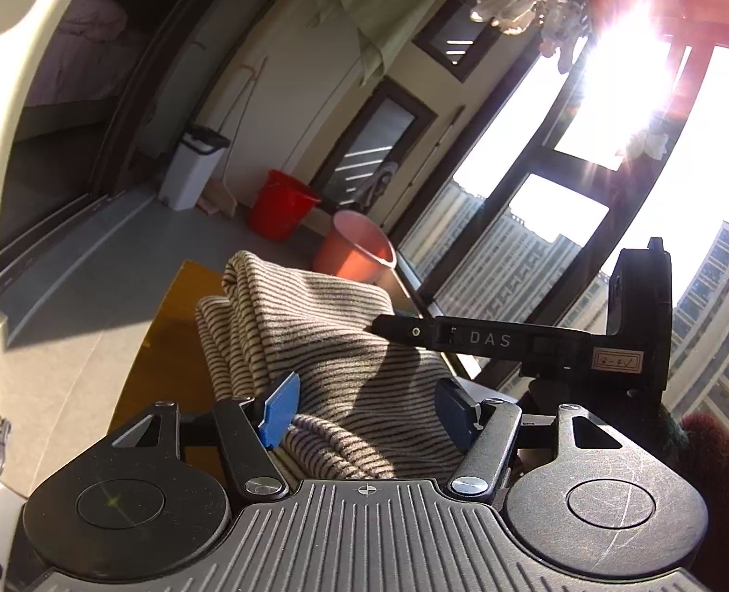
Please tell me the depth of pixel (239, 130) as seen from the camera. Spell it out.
One hundred seventy-eight centimetres.
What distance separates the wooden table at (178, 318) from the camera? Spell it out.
Twenty-one centimetres.
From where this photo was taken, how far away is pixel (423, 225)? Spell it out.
Two hundred twenty-nine centimetres.
